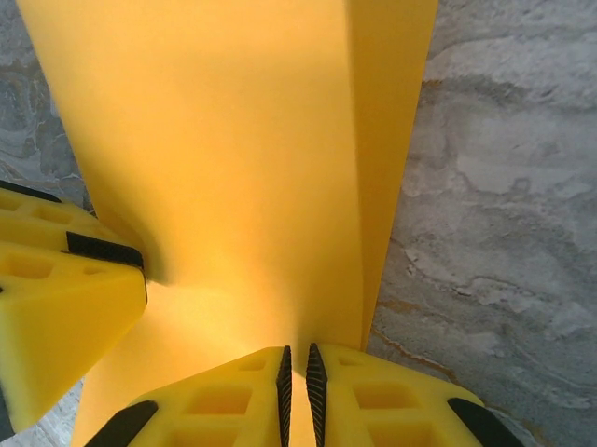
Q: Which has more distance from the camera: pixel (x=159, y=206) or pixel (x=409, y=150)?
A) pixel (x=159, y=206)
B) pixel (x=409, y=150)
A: A) pixel (x=159, y=206)
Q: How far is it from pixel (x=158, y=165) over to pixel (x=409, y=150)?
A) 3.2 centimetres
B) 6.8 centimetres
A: B) 6.8 centimetres
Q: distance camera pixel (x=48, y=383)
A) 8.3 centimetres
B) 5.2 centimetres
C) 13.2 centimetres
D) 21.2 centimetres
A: A) 8.3 centimetres
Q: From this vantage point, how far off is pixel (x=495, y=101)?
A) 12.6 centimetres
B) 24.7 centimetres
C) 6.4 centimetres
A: C) 6.4 centimetres
